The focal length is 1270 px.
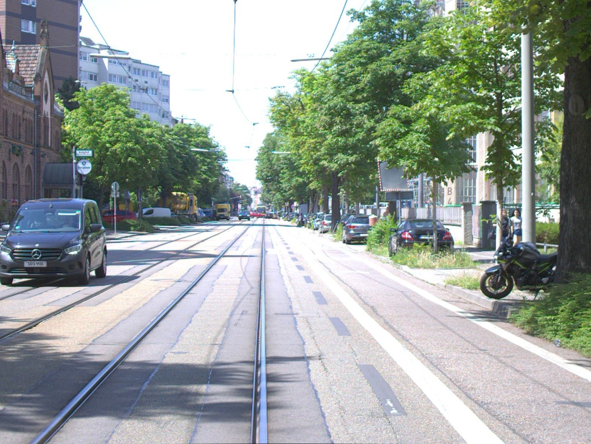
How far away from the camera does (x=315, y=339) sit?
15.5 m

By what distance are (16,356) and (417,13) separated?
36575 millimetres

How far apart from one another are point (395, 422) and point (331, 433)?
58 cm

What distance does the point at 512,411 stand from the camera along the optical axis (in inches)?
394

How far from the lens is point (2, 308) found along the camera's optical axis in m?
20.1

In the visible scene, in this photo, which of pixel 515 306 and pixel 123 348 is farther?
pixel 515 306

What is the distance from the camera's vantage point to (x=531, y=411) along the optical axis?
10144 mm

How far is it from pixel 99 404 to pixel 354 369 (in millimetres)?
3140

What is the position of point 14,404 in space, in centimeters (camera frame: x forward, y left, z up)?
(992, 221, -143)

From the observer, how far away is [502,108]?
1037 inches

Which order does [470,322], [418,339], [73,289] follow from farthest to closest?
[73,289], [470,322], [418,339]

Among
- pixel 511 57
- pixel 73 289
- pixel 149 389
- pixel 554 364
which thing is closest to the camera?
pixel 149 389

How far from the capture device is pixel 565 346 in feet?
52.7

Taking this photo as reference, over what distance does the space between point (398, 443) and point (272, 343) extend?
6.70 m

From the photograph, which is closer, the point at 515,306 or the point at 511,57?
the point at 515,306

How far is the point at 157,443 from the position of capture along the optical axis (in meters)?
8.44

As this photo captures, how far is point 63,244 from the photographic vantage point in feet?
85.1

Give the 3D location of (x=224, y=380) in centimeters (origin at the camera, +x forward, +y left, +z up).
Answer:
(1167, 65, -145)

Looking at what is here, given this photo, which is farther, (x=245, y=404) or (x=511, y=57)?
(x=511, y=57)

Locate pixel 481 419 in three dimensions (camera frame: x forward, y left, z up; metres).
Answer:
(9.53, -1.39, -1.47)

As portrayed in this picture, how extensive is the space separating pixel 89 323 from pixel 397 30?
32701mm

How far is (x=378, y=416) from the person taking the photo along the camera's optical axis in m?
9.61

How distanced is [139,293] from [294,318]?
18.9 ft
